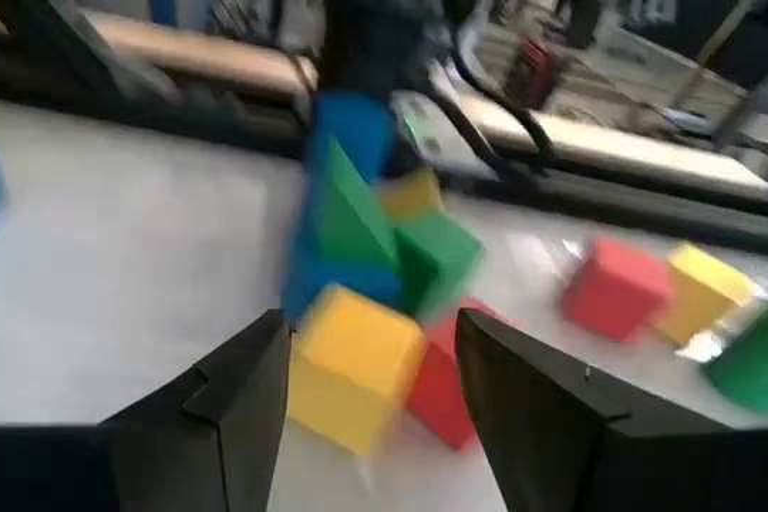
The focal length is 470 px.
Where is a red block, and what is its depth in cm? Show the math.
Pixel: (619, 290)
Edge pixels: (599, 333), (640, 250)
Apparent span = sqrt((640 - 599)**2 + (333 - 250)**2) = 93 px
Physical span ~ 4.0 cm
Depth = focal length * physical span / apparent span = 470 * 4.0 / 93 = 20.2 cm
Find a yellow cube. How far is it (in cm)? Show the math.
Pixel: (711, 289)
Edge pixels: (674, 340), (718, 260)
Apparent span = sqrt((718 - 674)**2 + (340 - 260)**2) = 91 px
Physical span ~ 4.1 cm
Depth = focal length * physical span / apparent span = 470 * 4.1 / 91 = 21.2 cm
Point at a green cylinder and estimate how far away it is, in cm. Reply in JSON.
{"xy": [743, 371], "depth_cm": 18.4}
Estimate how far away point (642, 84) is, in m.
3.721
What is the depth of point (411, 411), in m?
0.149
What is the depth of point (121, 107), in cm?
24.4
